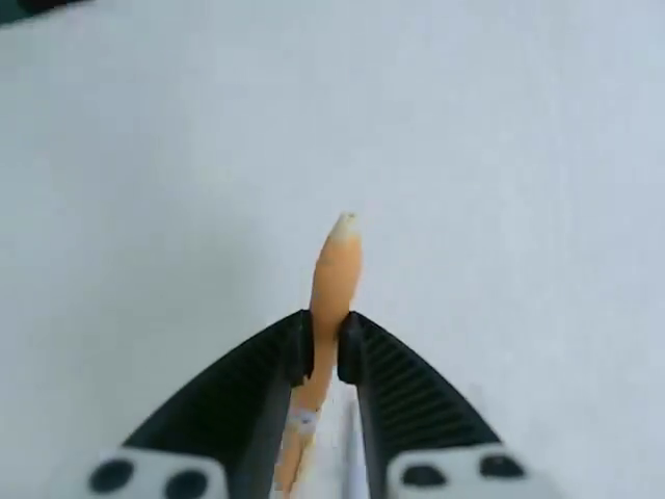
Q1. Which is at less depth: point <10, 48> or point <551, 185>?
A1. Point <551, 185>

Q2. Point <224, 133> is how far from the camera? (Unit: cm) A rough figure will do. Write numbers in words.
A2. Twenty-three centimetres

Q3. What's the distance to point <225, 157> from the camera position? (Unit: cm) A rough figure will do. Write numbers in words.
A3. Twenty-three centimetres

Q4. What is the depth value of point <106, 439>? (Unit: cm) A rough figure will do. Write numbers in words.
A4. Twenty-three centimetres

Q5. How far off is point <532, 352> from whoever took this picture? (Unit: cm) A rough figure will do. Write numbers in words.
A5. Twenty-one centimetres

